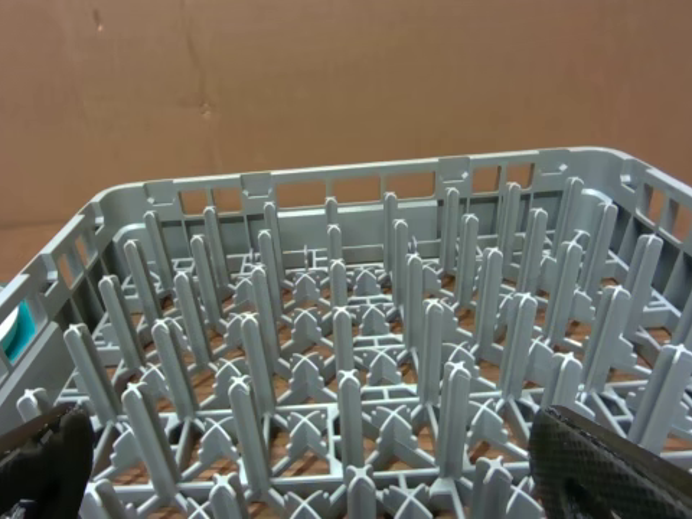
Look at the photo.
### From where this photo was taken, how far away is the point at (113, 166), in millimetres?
592mm.

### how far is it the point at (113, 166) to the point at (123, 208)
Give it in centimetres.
18.8cm.

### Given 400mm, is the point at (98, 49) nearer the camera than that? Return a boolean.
False

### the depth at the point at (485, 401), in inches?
12.3in.

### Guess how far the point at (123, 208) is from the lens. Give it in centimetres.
44.2cm.

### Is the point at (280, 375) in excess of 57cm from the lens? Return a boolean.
False

